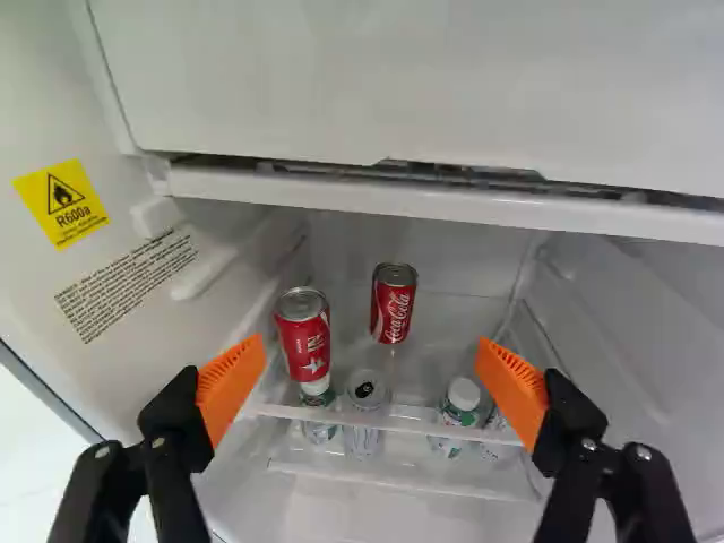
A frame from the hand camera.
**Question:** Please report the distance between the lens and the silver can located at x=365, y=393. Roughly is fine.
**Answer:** Approximately 34 cm

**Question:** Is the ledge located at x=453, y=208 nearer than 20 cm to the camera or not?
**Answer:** Yes

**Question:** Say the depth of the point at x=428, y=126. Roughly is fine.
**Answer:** Approximately 12 cm

